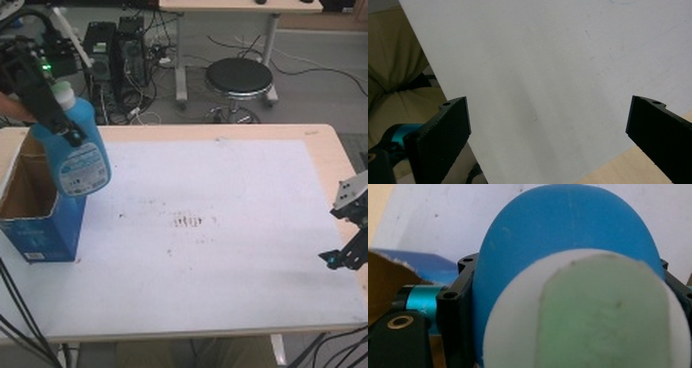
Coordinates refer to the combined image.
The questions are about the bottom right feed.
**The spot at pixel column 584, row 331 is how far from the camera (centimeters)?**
5.7 cm

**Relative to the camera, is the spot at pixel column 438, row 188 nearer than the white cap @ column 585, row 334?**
no

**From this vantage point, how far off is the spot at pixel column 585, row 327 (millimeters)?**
57 mm

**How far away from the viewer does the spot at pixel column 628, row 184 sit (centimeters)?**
40.1 cm

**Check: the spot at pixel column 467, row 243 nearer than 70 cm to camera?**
yes

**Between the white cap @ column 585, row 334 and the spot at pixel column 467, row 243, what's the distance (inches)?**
16.0 in

